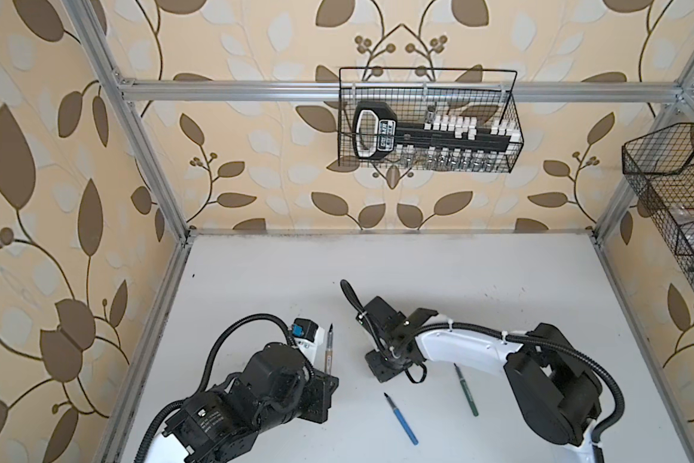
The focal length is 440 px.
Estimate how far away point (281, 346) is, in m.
0.570
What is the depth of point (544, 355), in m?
0.580
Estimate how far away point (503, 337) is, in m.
0.573
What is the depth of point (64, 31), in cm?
80.8
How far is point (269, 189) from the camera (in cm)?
114.9
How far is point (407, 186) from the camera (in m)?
1.140
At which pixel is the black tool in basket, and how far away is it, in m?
(378, 131), 0.846 m
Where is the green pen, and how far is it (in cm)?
(476, 413), 89.9 cm
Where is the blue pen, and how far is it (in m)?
(402, 420), 0.885 m
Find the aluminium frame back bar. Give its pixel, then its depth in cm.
(127, 90), 93.0 cm
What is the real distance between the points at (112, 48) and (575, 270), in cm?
117.7
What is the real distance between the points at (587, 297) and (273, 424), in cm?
85.5
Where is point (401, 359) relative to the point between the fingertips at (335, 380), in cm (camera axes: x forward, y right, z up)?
-2.9, 11.0, 4.1
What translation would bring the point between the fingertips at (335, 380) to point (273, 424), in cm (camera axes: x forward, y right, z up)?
-16.4, -7.0, -2.0
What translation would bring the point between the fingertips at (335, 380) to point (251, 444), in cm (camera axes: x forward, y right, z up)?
-20.9, -8.7, -2.9
